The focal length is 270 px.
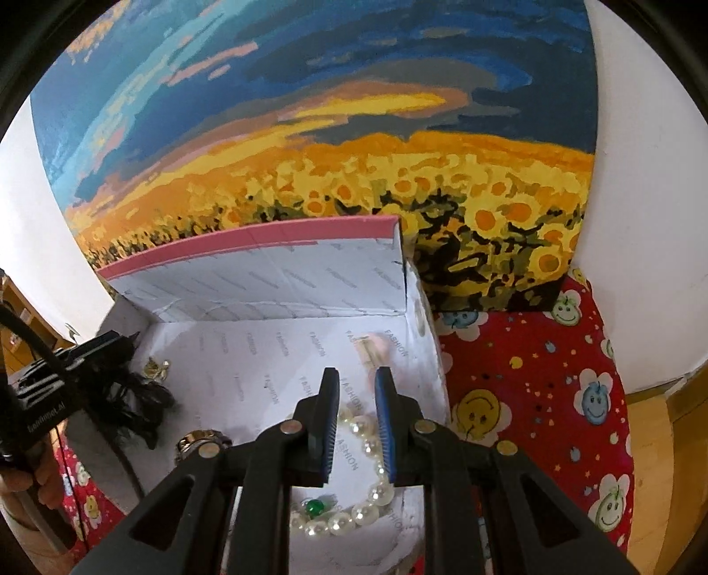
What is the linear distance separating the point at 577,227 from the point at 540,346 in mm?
81

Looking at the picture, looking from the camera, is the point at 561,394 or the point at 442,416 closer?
the point at 442,416

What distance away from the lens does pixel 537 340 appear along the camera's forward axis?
15.1 centimetres

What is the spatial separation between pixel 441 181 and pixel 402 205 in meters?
0.025

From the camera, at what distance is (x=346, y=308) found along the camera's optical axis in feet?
0.609

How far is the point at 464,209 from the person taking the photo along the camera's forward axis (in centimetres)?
12.9

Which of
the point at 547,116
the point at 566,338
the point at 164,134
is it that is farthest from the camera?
the point at 566,338

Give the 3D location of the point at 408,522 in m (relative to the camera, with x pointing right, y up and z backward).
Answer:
(0.026, -0.105, -0.100)

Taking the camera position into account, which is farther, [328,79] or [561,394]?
[561,394]

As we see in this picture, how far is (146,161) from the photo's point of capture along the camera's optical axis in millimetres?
126

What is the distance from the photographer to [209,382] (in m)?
0.177

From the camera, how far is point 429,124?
10.1cm

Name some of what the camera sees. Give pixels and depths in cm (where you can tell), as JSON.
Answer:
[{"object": "pearl bracelet", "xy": [367, 447]}, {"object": "pink clip", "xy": [374, 347], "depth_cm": 17.2}, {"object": "watch", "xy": [199, 442]}]

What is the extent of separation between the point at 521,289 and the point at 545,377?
60 mm

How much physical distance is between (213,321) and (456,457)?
220mm

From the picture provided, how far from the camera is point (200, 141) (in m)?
0.118

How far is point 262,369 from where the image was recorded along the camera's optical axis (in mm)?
177

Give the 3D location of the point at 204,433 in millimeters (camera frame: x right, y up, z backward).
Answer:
(-89, -75, -130)
